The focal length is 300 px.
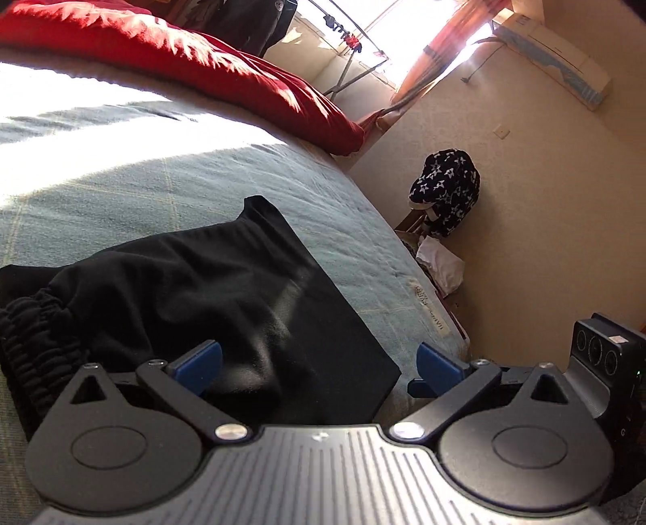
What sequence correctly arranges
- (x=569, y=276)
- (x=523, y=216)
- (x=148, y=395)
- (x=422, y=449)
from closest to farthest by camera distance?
(x=422, y=449) → (x=148, y=395) → (x=569, y=276) → (x=523, y=216)

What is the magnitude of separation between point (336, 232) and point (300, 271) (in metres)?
0.16

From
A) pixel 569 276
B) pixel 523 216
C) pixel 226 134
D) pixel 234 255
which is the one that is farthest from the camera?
pixel 523 216

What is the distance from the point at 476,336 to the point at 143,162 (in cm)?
177.4

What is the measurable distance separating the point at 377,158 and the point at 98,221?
2.14m

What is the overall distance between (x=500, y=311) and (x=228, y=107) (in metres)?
1.64

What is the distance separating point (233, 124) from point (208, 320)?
47.9 cm

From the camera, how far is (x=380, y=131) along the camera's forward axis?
207.4cm

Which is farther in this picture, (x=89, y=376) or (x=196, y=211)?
(x=196, y=211)

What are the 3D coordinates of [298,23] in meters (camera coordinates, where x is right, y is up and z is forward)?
(-0.177, 2.141, 1.914)

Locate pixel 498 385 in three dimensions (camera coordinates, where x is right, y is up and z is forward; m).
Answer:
(0.060, -0.037, 0.083)

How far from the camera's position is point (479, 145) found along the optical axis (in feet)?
5.19

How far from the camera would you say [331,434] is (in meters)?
0.06

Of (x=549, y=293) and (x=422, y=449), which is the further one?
(x=549, y=293)

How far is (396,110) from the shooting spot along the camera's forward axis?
196.2 cm

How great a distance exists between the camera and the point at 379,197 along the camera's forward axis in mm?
2042

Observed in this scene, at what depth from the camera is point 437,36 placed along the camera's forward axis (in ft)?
4.93

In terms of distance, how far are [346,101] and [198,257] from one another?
2.60m

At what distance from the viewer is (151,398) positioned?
79 mm

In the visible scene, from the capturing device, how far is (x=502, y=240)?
149.7cm

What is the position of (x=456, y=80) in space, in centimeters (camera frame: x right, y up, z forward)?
(96.0, 134.5, 162.2)

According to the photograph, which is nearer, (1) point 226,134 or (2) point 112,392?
(2) point 112,392

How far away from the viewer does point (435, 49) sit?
1564 millimetres
